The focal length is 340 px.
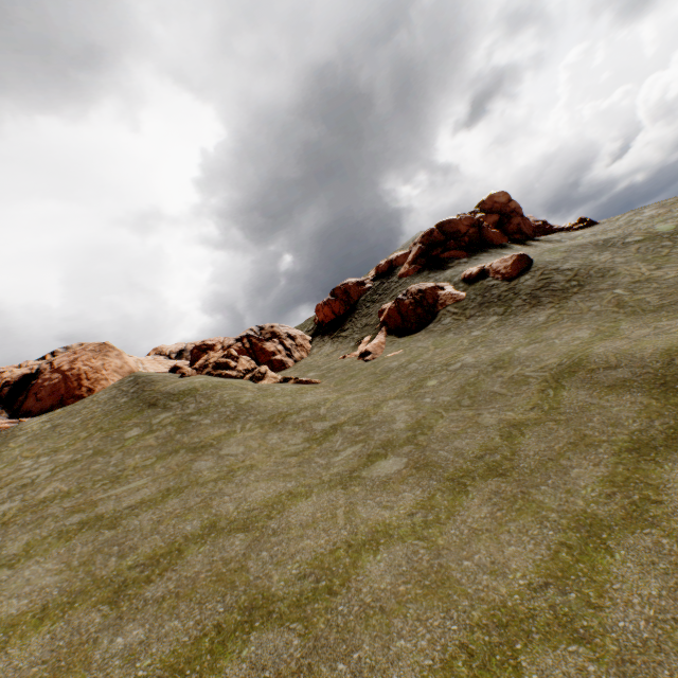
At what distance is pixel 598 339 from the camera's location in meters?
14.4

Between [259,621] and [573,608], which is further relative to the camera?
[259,621]

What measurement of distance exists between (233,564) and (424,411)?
29.4ft

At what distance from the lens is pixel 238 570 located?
7797 mm

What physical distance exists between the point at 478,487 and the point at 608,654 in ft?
14.0

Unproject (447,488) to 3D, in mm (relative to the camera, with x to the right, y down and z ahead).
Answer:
(3033, 4187, 9469)

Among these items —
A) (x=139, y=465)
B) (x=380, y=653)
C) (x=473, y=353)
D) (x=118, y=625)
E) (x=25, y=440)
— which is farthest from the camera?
(x=25, y=440)

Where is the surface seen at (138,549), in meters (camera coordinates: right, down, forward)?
(-5.42, 5.68, 9.16)

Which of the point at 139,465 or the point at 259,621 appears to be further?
the point at 139,465

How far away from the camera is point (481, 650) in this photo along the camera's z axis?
17.4ft

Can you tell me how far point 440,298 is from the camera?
27641mm

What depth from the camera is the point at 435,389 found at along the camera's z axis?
16.0m

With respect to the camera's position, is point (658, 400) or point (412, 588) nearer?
point (412, 588)

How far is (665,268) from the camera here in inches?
720

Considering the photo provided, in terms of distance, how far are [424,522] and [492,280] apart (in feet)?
71.4

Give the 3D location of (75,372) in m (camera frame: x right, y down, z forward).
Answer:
(-22.33, 2.83, 28.75)

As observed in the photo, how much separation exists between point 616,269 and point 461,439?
16.8 m

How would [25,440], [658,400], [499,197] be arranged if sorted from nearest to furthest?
[658,400]
[25,440]
[499,197]

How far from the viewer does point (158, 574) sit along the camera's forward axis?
8.15 m

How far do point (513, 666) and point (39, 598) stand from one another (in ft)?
33.7

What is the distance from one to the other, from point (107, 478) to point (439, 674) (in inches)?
537

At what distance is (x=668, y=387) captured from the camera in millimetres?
9930

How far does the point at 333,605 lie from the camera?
6531 millimetres
